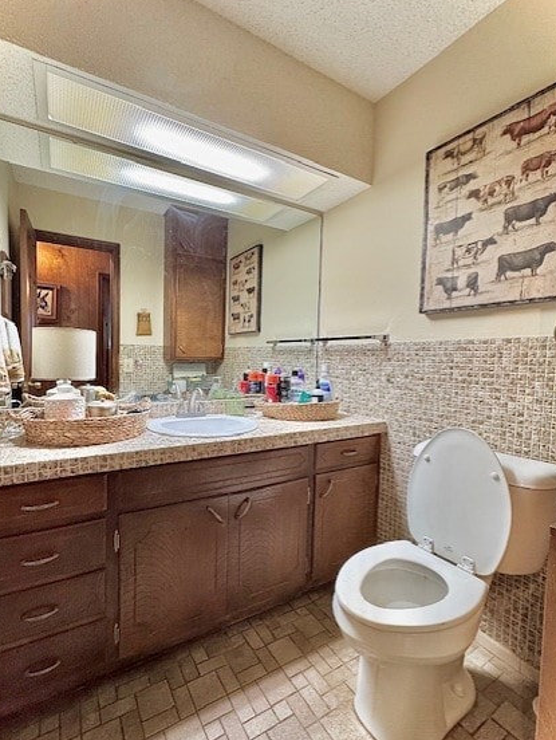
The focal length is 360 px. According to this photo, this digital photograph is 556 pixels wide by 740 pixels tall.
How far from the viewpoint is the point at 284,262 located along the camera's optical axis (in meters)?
2.29

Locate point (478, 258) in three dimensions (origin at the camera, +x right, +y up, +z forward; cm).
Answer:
(81, 45, 150)

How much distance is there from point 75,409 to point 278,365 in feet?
3.97

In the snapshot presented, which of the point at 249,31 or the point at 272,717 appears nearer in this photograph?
the point at 272,717

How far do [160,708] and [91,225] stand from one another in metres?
1.92

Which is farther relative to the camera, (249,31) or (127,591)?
(249,31)

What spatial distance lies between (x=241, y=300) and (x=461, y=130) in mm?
1309

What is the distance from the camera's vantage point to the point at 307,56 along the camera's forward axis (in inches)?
65.1

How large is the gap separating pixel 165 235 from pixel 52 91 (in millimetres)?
698

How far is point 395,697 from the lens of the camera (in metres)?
1.07

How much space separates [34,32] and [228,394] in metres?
1.59

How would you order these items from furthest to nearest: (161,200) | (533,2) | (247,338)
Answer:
(247,338), (161,200), (533,2)

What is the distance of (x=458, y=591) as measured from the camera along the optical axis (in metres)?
1.12

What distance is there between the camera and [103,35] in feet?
4.02

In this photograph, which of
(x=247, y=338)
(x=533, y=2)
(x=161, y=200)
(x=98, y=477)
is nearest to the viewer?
(x=98, y=477)

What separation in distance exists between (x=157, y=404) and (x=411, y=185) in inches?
64.7

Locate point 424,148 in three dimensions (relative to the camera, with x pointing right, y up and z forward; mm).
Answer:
(673, 1024, 1727)

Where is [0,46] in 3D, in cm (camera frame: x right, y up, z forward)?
(-84, 98, 109)

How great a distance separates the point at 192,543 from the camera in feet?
4.26

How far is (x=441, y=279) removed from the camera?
1.63 metres

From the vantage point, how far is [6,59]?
1130 mm

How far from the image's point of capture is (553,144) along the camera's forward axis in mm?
1291

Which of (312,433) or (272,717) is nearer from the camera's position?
(272,717)
